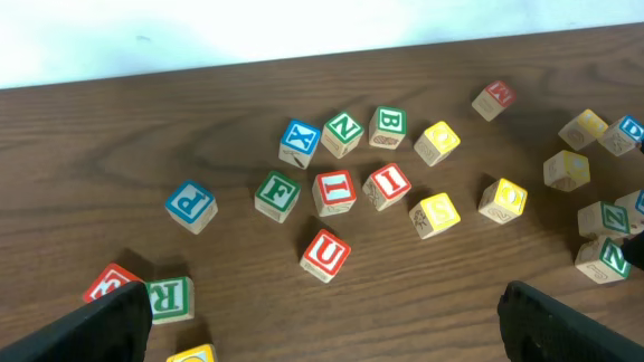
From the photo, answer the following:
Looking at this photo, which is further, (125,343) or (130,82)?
(130,82)

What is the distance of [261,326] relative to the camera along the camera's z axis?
29.5cm

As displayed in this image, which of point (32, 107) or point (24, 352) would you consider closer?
point (24, 352)

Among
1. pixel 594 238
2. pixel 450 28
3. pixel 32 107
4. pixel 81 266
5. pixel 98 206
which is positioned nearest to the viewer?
pixel 81 266

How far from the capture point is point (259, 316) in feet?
0.979

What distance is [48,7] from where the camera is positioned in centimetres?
29.3

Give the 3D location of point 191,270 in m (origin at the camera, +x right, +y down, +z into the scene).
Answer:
(-0.109, 0.075, 0.304)

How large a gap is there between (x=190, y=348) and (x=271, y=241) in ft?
0.340

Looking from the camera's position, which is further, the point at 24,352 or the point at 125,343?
the point at 125,343

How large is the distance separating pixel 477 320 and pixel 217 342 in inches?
8.90

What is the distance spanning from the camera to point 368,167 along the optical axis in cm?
37.4

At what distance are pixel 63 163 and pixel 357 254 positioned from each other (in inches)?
10.97

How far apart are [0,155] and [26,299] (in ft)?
0.442

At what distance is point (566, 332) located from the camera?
0.068 m

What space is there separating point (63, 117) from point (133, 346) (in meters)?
0.340

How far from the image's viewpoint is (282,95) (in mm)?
395

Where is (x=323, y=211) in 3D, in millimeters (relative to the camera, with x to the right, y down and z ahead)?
(2, 28, 332)

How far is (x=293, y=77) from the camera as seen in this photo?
40.7 centimetres

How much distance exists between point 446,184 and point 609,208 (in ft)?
0.538

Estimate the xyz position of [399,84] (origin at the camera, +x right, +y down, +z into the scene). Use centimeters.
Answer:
(9.2, -11.5, 42.9)

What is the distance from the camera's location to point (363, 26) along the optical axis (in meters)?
0.411

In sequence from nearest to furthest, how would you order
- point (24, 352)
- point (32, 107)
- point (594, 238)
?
point (24, 352) → point (32, 107) → point (594, 238)

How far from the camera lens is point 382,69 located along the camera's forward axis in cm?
43.5
